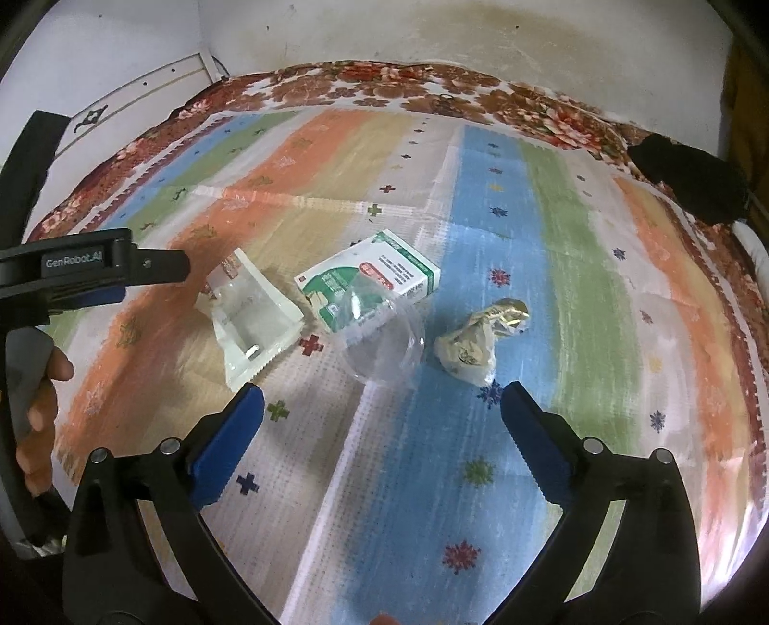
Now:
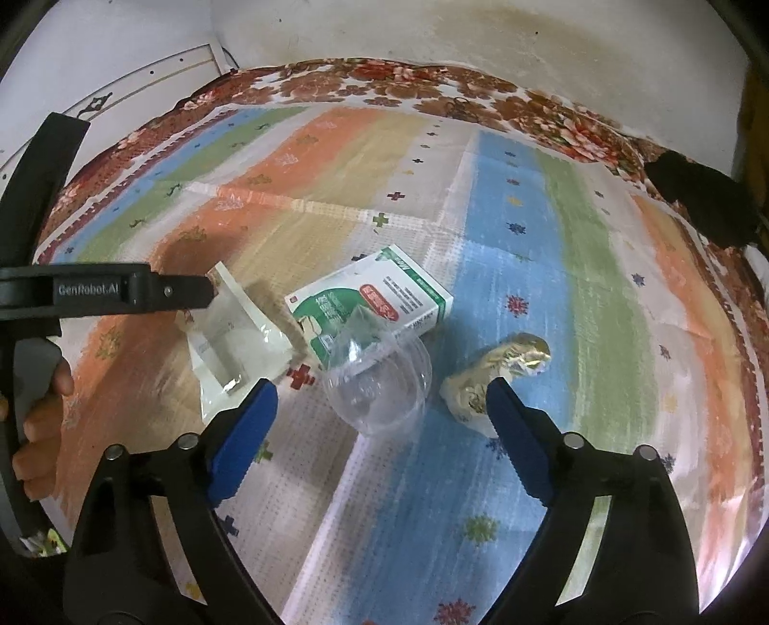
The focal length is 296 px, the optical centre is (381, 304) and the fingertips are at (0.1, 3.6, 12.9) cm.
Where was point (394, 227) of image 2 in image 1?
[386, 215]
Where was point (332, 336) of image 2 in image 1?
[338, 305]
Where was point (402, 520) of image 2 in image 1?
[406, 464]
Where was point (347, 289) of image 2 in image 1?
[348, 267]
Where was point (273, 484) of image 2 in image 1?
[289, 439]
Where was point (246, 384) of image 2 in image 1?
[264, 350]
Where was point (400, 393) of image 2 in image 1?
[399, 353]
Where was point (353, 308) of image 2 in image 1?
[354, 282]
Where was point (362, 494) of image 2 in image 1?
[369, 442]
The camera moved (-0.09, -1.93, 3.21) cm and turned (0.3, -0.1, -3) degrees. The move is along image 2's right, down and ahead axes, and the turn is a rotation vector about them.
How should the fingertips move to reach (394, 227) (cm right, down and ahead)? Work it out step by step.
Match in image 1: (386, 215)
Lens distortion: small
With the camera's turn undone = (386, 215) rotated by (-0.3, 0.1, 3) degrees = (391, 217)
Disparity in y = 217 − 227 = -10 px
Pixels from centre = 217 − 304 = -87 px
Depth = (focal length × move down − pixels from centre × move ahead) / disparity = (296 × (-1.93) − (-87) × 3.21) / (-10) = (-571.28 − (-279.27)) / (-10) = -292.01 / (-10) = 29.2 cm
Right of the camera ≈ 1.3 cm
Down from the camera ≈ -7.8 cm
From the fingertips = (right, down, depth) − fingertips = (1.3, -7.8, 29.2) − (0.1, 3.6, 12.9) = (1.2, -11.4, 16.3) cm
Is that point where the fingertips would close? no
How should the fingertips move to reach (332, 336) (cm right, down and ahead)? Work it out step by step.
Match in image 1: (338, 305)
Lens distortion: small
With the camera's turn undone = (338, 305) rotated by (-0.3, 0.1, 3) degrees = (338, 304)
Disparity in y = 304 − 336 = -32 px
Pixels from centre = 304 − 304 = 0 px
Depth = (focal length × move down − pixels from centre × move ahead) / disparity = (296 × (-1.93) − 0 × 3.21) / (-32) = (-571.28 − 0) / (-32) = -571.28 / (-32) = 17.9 cm
Right of the camera = (x − centre x) × depth / focal length = (332 − 381) × 17.9 / 296 = -3.0 cm
Down from the camera = (y − centre y) × depth / focal length = (336 − 304) × 17.9 / 296 = 1.9 cm
From the fingertips = (right, down, depth) − fingertips = (-3.0, 1.9, 17.9) − (0.1, 3.6, 12.9) = (-3.1, -1.7, 5.0) cm
Is that point where the fingertips would close? no
